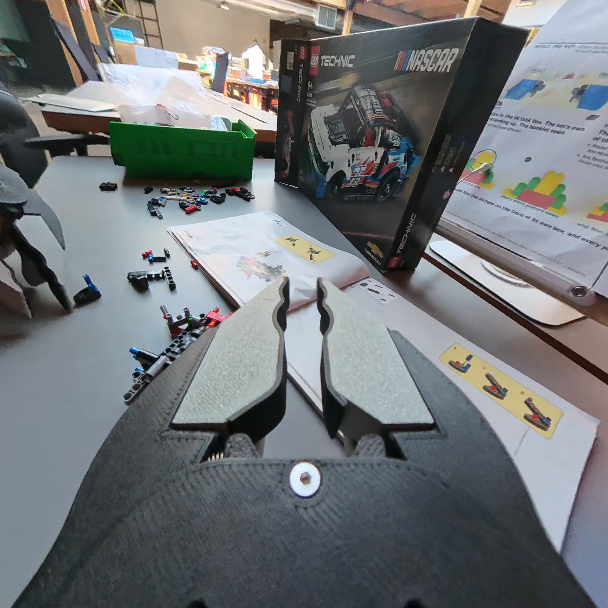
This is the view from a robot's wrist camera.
[INFO] distance to the green bin @ (x=180, y=151) minus distance to the point at (x=532, y=252): 9.6 inches.
[INFO] the point at (x=415, y=146) range from camera: 11.6 inches.
[INFO] the green bin @ (x=180, y=151) distance from the open instruction booklet @ (x=263, y=250): 14.0 inches.
[INFO] how much farther the point at (x=323, y=54) is than the point at (x=427, y=449): 14.9 inches.
[INFO] Euclidean distance the point at (x=425, y=267) to the point at (x=427, y=449): 15.8 inches.
[INFO] the point at (x=81, y=451) ↔ the point at (x=2, y=15) distance: 299.6 inches.
